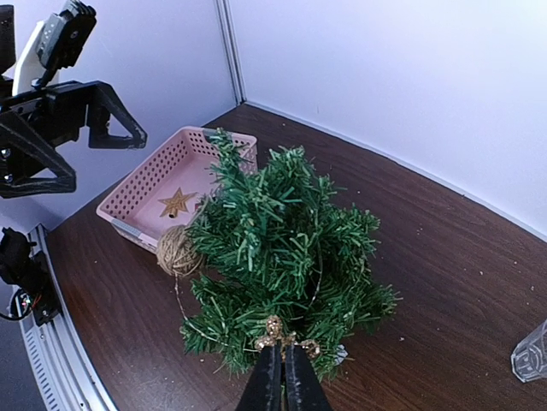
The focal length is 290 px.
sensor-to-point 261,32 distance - 69.1 centimetres.
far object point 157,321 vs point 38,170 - Point 157,321.
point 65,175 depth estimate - 15.6 centimetres.
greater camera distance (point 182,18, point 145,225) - Point 182,18.
